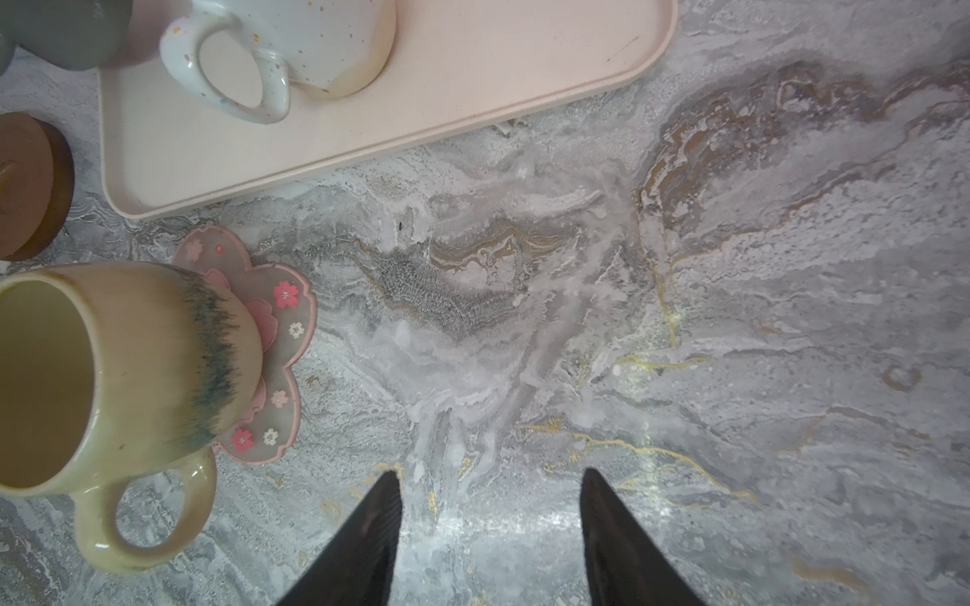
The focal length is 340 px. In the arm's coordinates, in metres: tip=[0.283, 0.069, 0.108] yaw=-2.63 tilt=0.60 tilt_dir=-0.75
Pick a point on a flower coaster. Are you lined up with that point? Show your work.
Flower coaster: pixel (285, 314)
Going straight down, the gripper lands at: (519, 411)
Offset right in the image ≈ -0.151 m
Offset up in the image ≈ 0.052 m
Image right, in the arm's axes = (cos(yaw), sin(yaw)) = (cos(-2.63), sin(-2.63)) = (-0.872, -0.490)
Image up, in the arm's axes = (-sin(yaw), cos(yaw)) = (0.490, -0.872)
Move = offset right · image right + offset up · image up = -0.151 · (-0.872, -0.490) + 0.052 · (0.490, -0.872) = (0.157, 0.029) m
New position = tip + move = (0.283, 0.069) + (0.157, 0.029) = (0.440, 0.098) m
Length of the move = √(0.157² + 0.029²) = 0.160 m
Lined up (within 0.02 m)? 0.160 ≥ 0.02, so no
